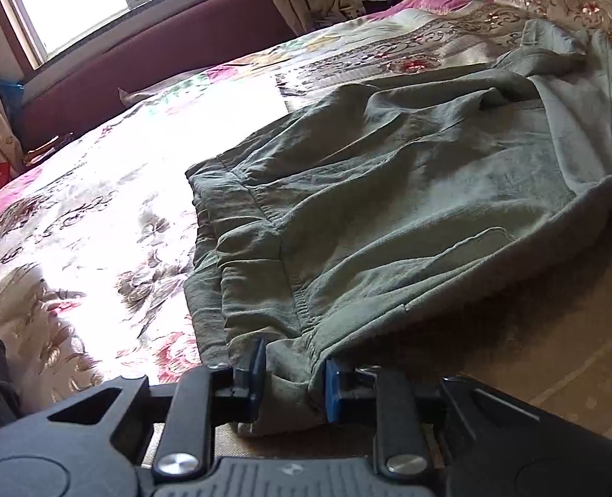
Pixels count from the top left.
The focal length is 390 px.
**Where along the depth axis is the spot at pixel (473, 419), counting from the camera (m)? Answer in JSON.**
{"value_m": 0.071}

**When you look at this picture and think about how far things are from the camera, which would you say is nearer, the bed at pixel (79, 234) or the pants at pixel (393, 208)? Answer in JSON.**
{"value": "pants"}

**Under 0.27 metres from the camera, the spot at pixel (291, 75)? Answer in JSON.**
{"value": false}

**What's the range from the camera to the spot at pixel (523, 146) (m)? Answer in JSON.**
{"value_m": 0.254}

